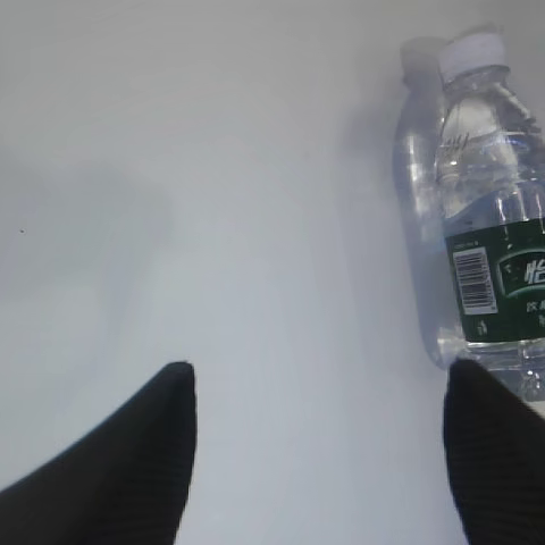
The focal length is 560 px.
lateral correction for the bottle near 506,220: Right
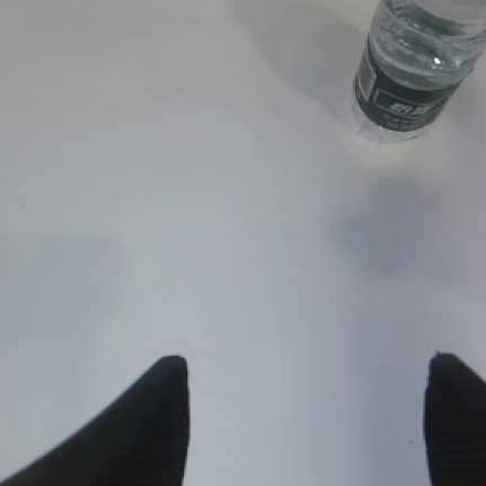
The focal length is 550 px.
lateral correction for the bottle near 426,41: Right
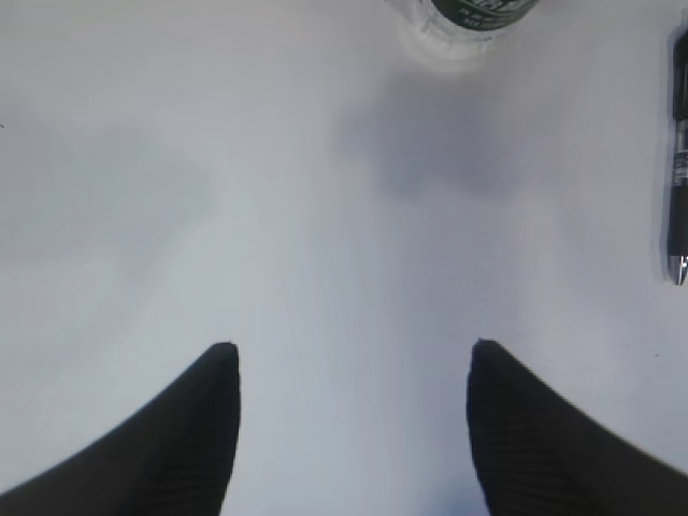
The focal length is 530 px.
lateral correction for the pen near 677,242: Right
